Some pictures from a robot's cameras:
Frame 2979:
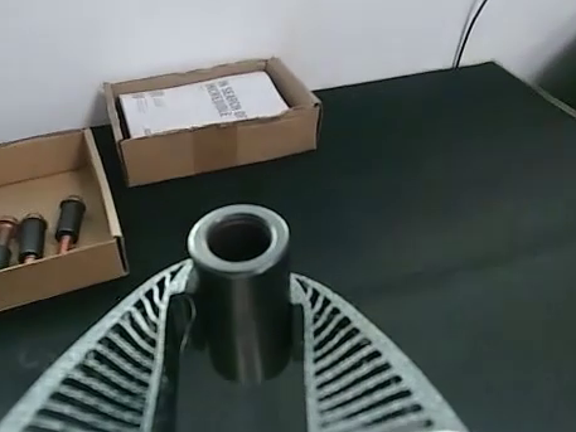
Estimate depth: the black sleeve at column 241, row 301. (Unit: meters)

0.114

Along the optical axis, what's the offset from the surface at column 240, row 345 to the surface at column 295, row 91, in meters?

0.430

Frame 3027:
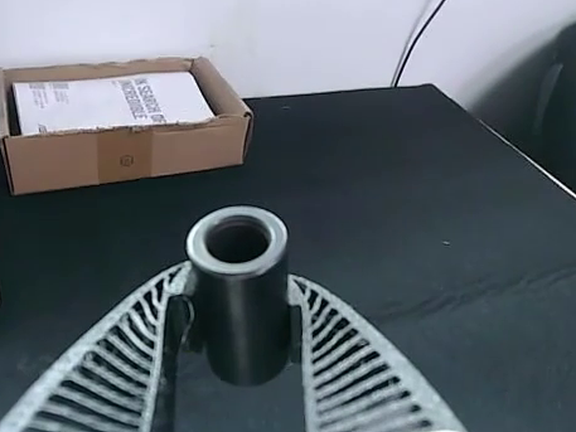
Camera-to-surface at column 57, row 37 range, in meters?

0.469

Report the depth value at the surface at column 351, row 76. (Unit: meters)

0.640

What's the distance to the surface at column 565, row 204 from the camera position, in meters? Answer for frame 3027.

0.516

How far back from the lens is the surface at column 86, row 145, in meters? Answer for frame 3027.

0.411

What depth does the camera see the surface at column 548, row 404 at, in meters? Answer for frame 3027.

0.349

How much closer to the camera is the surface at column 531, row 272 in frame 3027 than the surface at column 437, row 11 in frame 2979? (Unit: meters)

0.219

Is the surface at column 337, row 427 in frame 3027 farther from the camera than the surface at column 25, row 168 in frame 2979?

No.

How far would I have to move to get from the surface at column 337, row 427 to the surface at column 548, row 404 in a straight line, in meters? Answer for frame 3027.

0.307

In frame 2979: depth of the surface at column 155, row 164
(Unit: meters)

0.500

